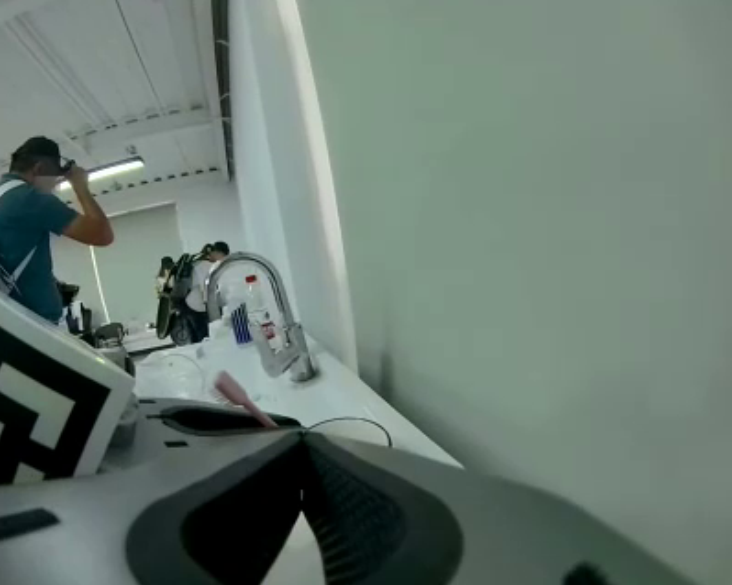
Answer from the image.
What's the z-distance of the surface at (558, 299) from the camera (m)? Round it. Maybe 0.29 metres.
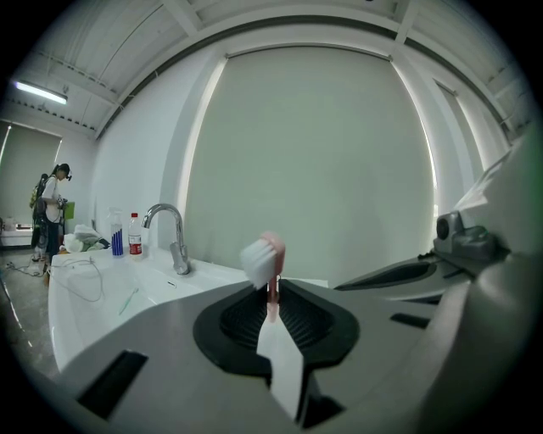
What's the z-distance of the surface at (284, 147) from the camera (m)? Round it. Maybe 0.59 metres.
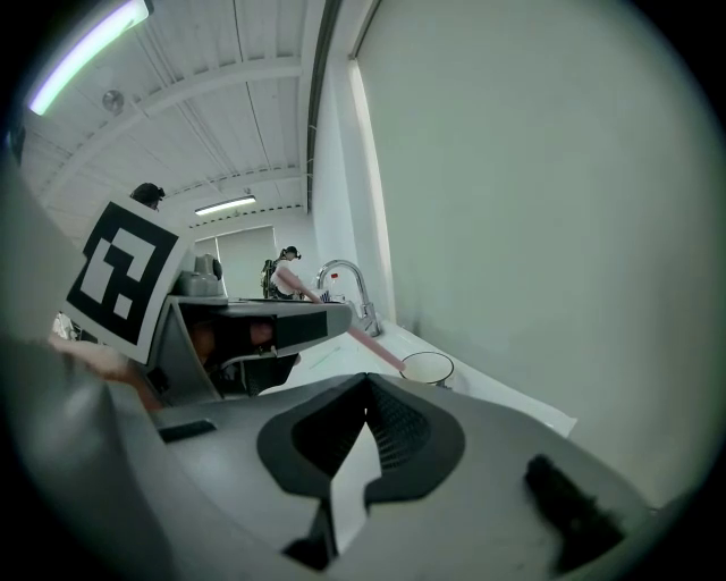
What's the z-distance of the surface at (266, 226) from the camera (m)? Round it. Maybe 3.82 metres.
